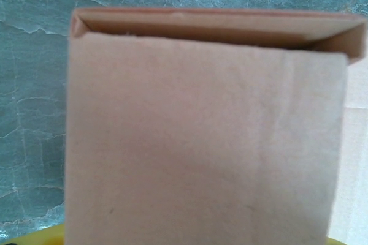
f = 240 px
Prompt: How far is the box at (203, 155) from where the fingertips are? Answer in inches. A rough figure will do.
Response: 2in

